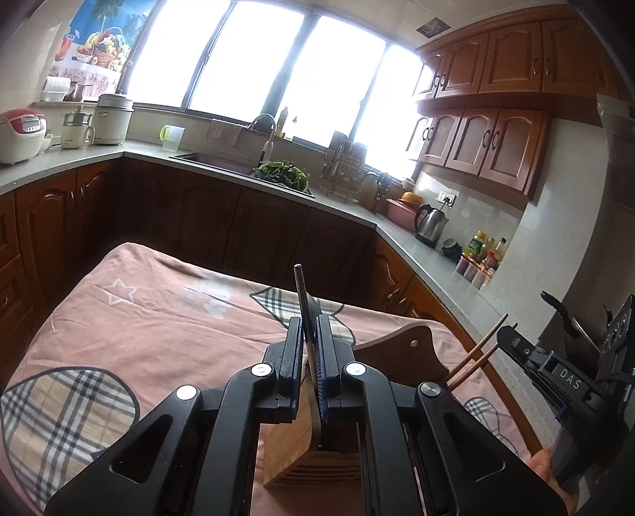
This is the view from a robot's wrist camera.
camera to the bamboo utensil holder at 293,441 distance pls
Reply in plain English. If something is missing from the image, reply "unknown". It's about 0.131 meters away.
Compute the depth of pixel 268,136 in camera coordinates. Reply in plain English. 1.452 meters, roughly.
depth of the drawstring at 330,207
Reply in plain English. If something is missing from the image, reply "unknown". unknown
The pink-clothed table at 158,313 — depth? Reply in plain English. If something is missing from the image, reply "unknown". Close to 0.297 meters.
